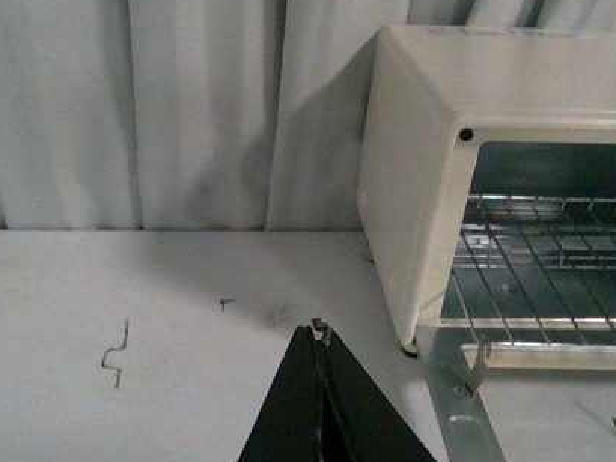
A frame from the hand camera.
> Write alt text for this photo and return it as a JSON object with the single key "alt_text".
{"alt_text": "A white toaster oven with its door open on a white tabletop, in front of pale curtains, with a dark gripper in the foreground."}
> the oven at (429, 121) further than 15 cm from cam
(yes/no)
yes
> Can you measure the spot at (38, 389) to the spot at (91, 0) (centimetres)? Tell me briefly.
Estimated: 28.6 cm.
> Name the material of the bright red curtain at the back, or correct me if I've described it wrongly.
The curtain is whitish-grey, not red.
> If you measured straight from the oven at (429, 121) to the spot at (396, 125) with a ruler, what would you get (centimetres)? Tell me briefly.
About 6.7 cm, straight-line.
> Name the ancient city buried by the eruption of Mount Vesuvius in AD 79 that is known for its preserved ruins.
Pompeii
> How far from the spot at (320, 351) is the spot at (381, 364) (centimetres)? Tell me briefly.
Looks like 36.6 cm.
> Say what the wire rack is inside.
The white toaster oven
